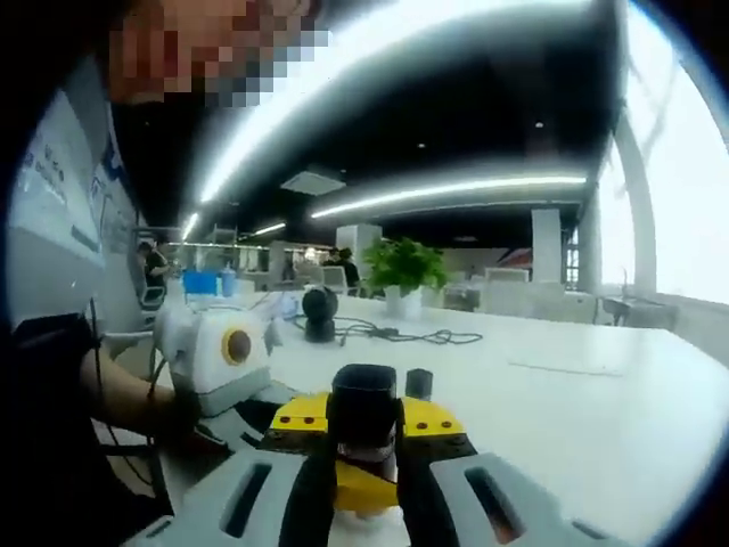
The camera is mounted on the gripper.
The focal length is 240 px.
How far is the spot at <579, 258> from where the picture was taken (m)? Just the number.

3.73

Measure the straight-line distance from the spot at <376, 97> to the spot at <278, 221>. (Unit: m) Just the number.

4.00

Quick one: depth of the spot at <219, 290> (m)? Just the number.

1.20

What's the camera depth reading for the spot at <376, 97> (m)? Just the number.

1.96

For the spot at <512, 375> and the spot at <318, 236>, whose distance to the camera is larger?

spot at <318, 236>

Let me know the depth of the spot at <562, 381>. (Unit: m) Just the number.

0.32

